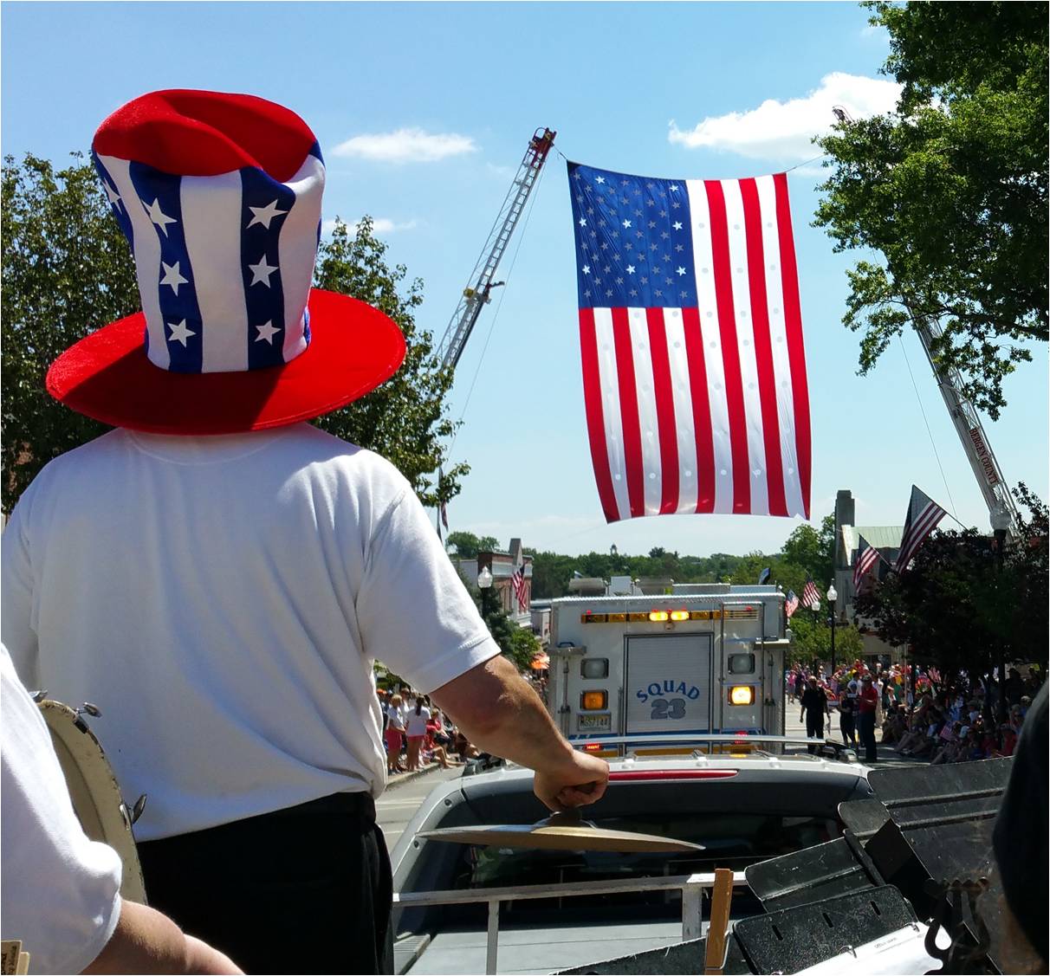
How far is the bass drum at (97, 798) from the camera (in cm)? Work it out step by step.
Edge pixels: (44, 692), (141, 903)
True size ≈ 34.9 cm
Apparent size = √((141 - 44)² + (903 - 692)²) = 232 px
Focal length ≈ 1410 px
Distance from the camera = focal length · true size / apparent size = 1410 · 34.9 / 232 = 212.1 cm
